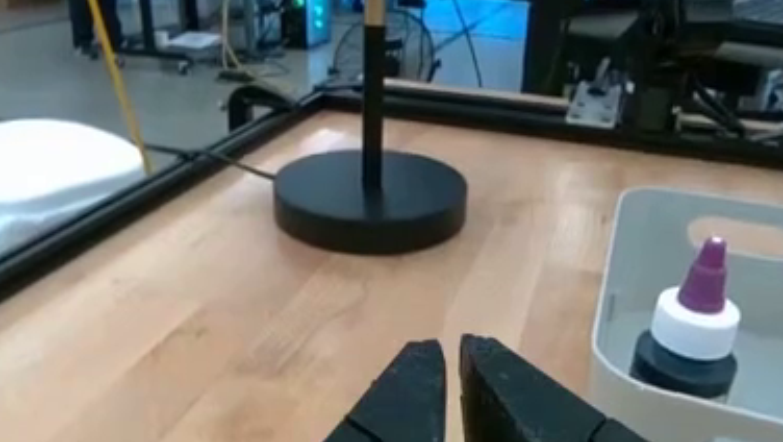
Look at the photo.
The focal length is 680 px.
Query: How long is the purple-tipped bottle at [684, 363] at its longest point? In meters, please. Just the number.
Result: 0.055
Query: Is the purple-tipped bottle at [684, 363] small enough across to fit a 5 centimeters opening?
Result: yes
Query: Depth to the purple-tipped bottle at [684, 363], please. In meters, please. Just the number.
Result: 0.239
